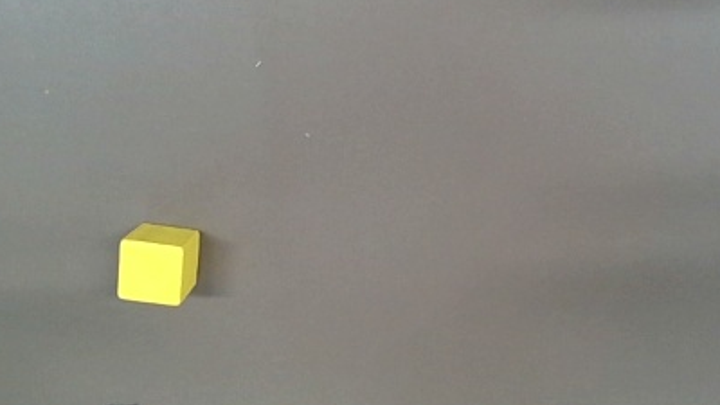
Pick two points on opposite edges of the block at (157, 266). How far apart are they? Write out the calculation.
True span ≈ 6.3 cm
Edge pixels: (154, 303), (162, 226)
Span in pixels = √((162 − 154)² + (303 − 226)²) = 77 px
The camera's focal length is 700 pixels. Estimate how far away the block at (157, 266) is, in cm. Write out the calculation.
Distance from the camera = focal length × true span ÷ span in pixels = 700 × 6.3 ÷ 77 = 57.3 cm
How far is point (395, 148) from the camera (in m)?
0.570
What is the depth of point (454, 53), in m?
0.555
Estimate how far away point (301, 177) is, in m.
0.574
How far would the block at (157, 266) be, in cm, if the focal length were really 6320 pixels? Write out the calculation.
Distance from the camera = focal length × true span ÷ span in pixels = 6320 × 6.3 ÷ 77 = 517.1 cm
